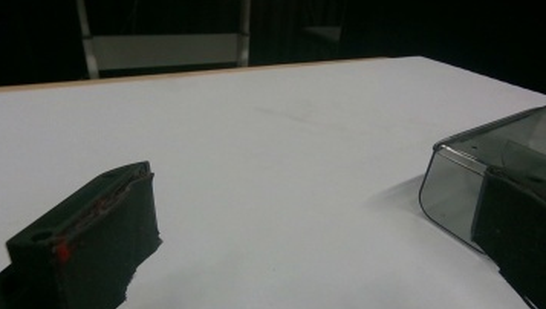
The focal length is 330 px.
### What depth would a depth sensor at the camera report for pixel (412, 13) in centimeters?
86.4

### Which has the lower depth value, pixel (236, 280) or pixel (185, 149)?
pixel (236, 280)

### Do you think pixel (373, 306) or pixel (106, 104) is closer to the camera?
pixel (373, 306)

